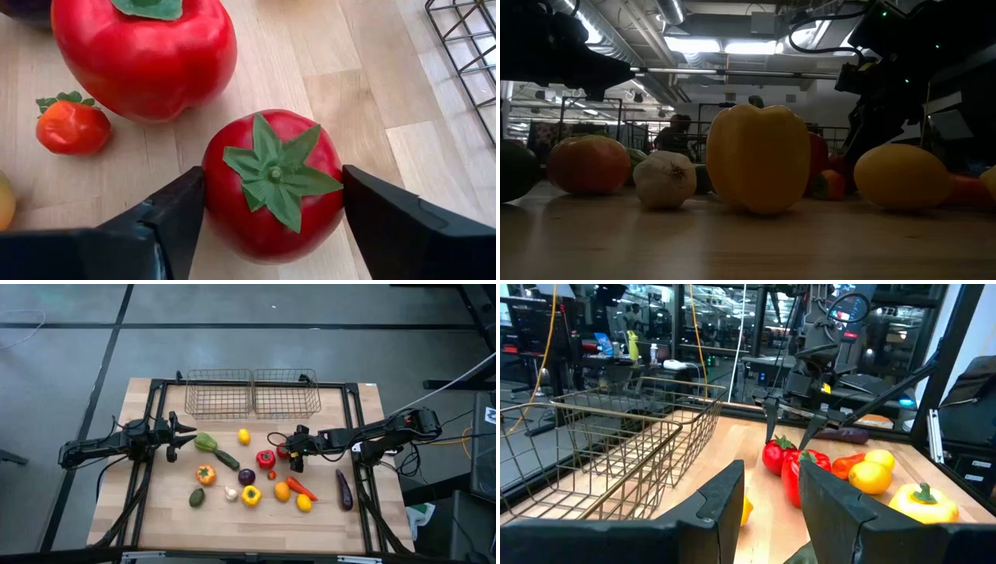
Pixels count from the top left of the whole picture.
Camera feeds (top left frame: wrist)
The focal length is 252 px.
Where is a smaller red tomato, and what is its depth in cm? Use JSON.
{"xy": [72, 125], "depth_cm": 13.0}
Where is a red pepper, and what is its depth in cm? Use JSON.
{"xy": [142, 54], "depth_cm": 9.8}
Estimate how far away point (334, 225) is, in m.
0.105
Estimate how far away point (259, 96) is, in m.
0.173
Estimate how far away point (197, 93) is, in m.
0.124
